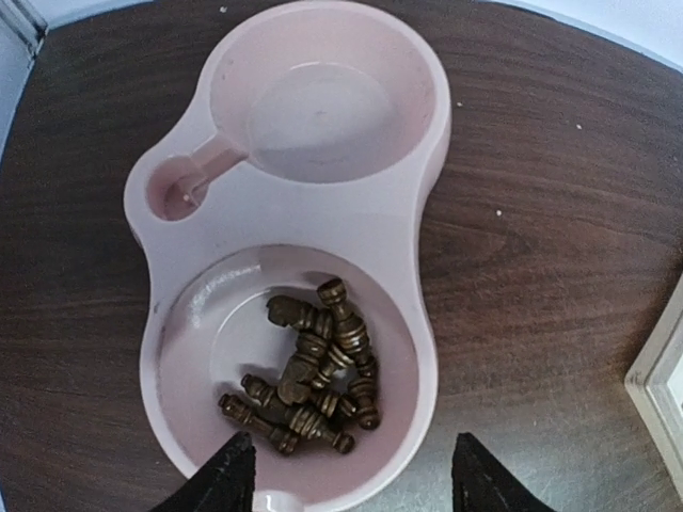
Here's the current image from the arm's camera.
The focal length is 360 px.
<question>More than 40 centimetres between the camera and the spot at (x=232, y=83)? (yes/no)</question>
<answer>No</answer>
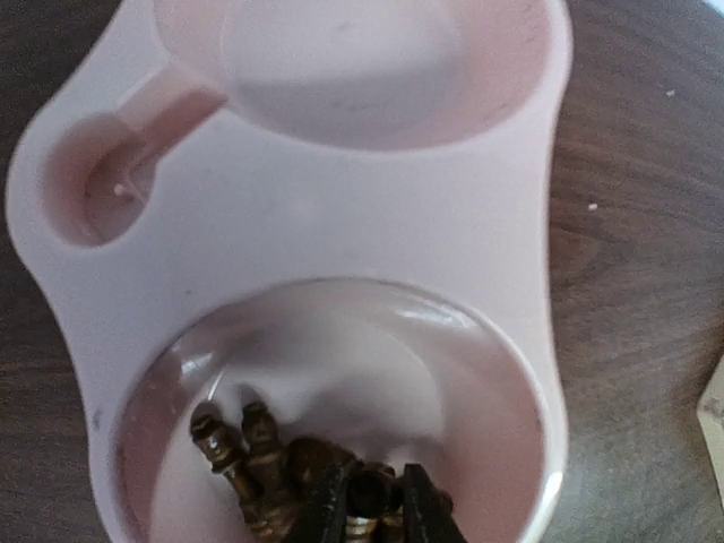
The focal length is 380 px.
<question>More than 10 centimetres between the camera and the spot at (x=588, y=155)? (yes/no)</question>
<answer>Yes</answer>
